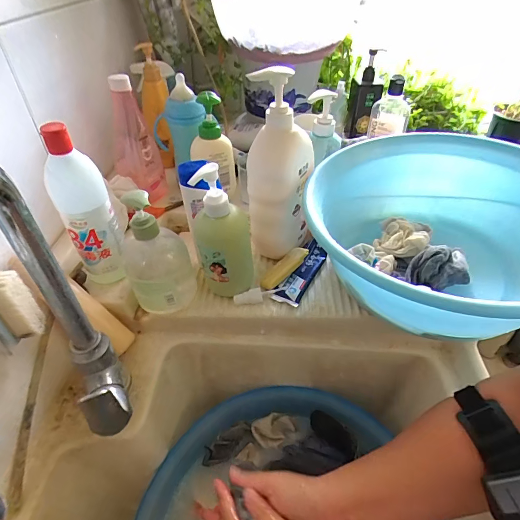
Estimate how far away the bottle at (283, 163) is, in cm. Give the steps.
Endpoints: (279, 65), (281, 258)
Actual span ≈ 26.5 cm
Apparent span = sqrt((281 - 279)^2 + (258 - 65)^2) = 193 px
Focal length ≈ 350 px
Depth = focal length * actual span / apparent span = 350 * 26.5 / 193 = 48.1 cm
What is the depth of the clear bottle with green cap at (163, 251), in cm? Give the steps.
Endpoints: (132, 190), (173, 312)
Actual span ≈ 16.4 cm
Apparent span = sqrt((173 - 132)^2 + (312 - 190)^2) = 129 px
Depth = focal length * actual span / apparent span = 350 * 16.4 / 129 = 44.5 cm
